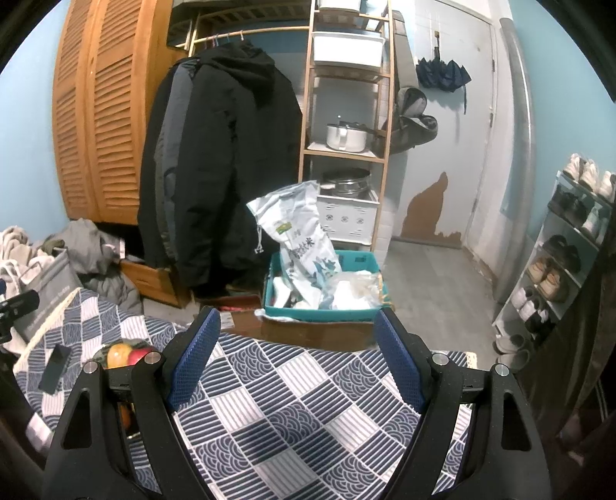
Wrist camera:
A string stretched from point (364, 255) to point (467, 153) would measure 1289 millimeters.
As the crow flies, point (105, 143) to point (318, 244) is 907 millimeters.
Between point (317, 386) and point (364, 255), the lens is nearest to point (317, 386).
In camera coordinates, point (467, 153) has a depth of 1276 millimeters.
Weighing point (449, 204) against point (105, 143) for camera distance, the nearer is point (105, 143).
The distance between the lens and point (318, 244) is 744 millimeters.
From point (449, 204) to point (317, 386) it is 1657 millimeters.
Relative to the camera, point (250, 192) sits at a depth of 649 millimeters.
